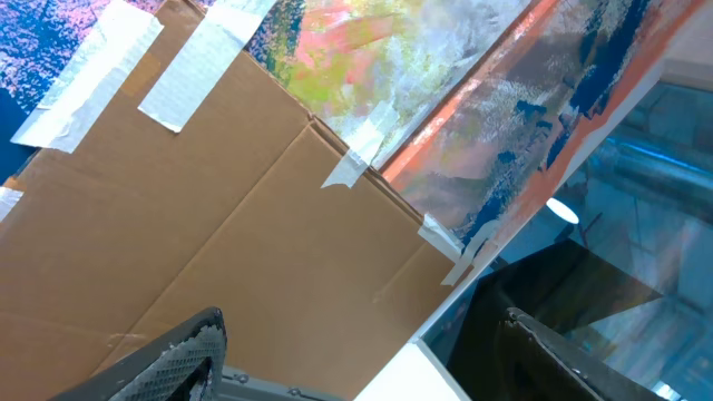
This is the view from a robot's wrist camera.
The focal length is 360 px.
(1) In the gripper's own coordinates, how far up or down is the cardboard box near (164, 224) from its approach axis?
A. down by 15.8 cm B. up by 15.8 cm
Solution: A.
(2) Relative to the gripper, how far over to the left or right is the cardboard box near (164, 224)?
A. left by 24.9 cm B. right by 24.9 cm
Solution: A.
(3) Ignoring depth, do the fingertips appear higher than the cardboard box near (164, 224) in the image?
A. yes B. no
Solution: B.
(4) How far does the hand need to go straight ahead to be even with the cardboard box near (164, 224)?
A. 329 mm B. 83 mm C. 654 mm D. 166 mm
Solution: A.
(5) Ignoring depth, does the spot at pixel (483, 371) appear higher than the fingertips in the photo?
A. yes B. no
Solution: B.
